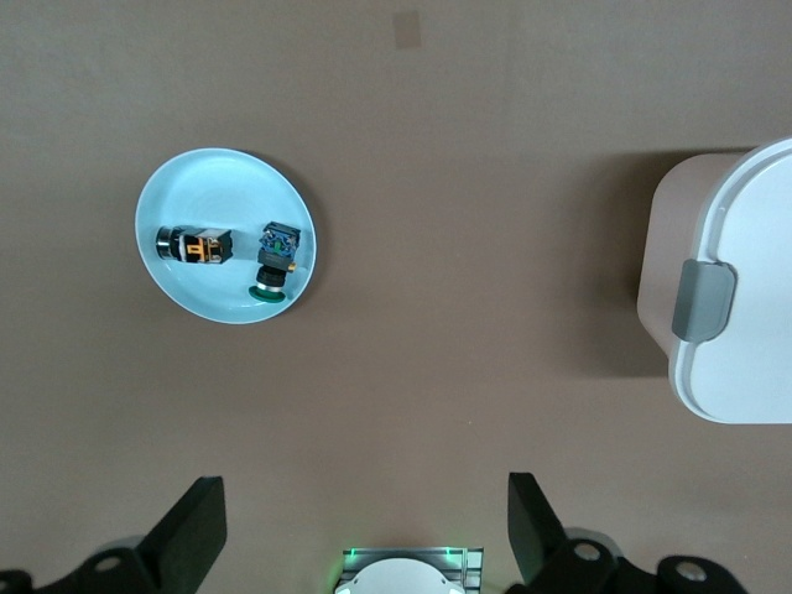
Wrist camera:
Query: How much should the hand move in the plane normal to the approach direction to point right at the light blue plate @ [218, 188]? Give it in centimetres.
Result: Left 18 cm, up 15 cm
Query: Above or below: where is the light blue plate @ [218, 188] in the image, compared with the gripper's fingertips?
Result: Above
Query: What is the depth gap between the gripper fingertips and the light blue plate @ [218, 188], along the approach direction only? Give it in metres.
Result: Approximately 0.34 m
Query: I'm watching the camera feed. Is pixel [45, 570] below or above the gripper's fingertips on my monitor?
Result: Below
